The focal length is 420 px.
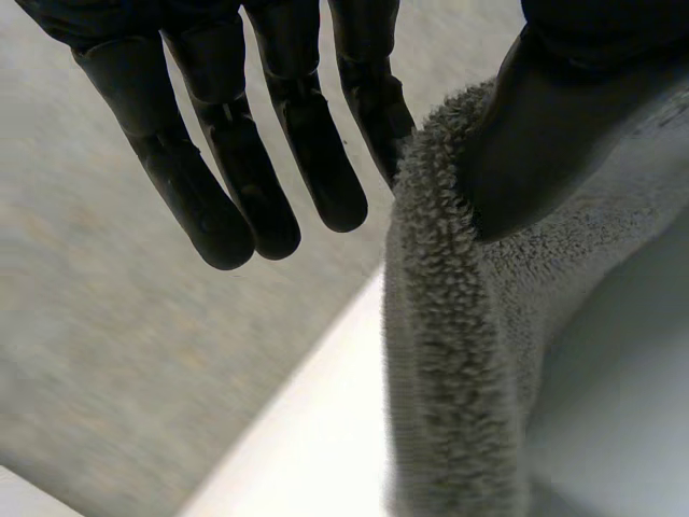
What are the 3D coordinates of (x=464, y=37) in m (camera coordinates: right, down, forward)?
(0.247, -0.466, 0.870)

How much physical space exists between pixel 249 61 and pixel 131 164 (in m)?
0.26

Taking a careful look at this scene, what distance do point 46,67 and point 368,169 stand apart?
522 millimetres

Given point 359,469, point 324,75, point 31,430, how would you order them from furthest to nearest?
point 324,75 > point 31,430 > point 359,469

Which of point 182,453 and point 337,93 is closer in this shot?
point 182,453

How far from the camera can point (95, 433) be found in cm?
62.0

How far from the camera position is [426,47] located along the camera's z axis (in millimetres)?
837

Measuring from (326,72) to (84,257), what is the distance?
506 mm

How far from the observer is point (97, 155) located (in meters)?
0.63

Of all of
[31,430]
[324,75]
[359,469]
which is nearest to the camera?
[359,469]

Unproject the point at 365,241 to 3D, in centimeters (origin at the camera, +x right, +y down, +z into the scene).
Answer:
(3.7, -3.7, 77.9)

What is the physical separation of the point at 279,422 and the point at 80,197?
0.45 meters

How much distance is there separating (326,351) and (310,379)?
5.4 cm

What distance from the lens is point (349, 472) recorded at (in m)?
0.43

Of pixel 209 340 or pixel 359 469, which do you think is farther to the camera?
pixel 209 340

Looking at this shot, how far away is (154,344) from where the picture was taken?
0.65 m

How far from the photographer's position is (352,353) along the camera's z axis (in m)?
0.62

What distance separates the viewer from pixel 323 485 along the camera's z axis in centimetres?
44.7

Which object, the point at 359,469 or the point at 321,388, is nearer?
the point at 359,469

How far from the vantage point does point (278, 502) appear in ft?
1.60

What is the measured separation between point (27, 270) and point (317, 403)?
452 mm

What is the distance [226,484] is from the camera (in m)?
0.61

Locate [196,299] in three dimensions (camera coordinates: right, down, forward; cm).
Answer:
(-23.8, 6.1, 67.4)
